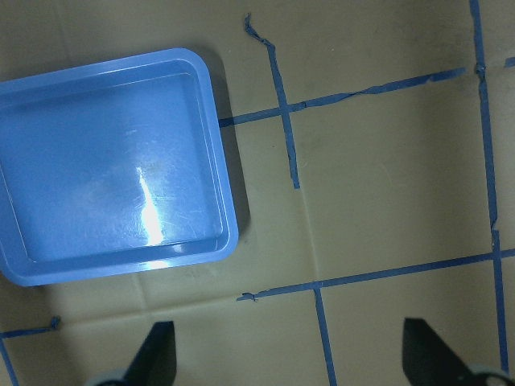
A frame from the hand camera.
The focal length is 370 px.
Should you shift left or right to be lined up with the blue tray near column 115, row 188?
left

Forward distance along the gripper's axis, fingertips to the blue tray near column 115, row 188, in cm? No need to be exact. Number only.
35

